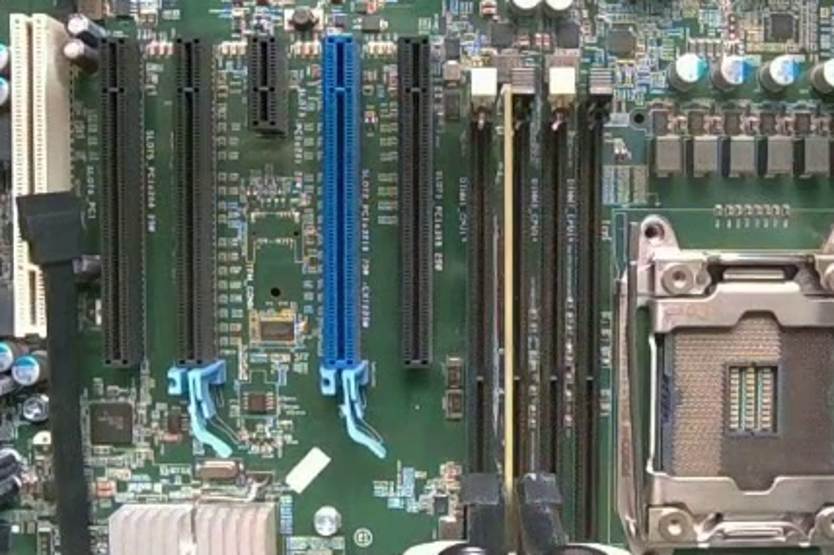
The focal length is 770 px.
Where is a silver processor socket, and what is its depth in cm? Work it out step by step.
Position in the image: (747, 388)
Edges: (748, 252), (752, 546)
Size in the image = sqrt((752 - 748)^2 + (546 - 252)^2) = 294 px
True size ≈ 8.3 cm
Distance = focal length * true size / size in the image = 770 * 8.3 / 294 = 21.7 cm
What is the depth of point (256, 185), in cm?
21.6
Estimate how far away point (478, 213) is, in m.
0.22
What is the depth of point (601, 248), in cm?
21.7
